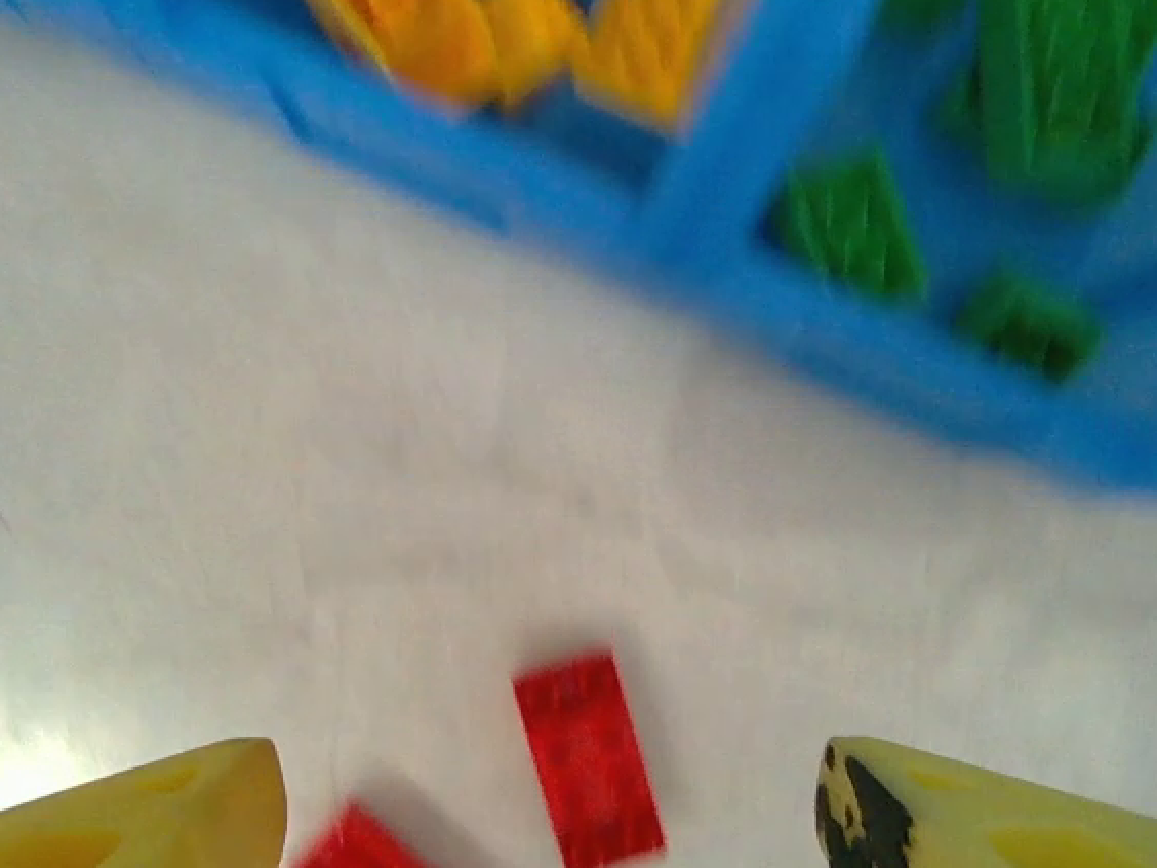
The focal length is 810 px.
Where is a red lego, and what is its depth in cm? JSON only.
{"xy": [571, 700], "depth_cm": 23.6}
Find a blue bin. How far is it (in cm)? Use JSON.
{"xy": [817, 83], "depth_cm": 16.1}
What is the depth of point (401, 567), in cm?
25.3
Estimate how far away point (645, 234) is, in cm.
19.2
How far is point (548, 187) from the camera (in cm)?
20.1
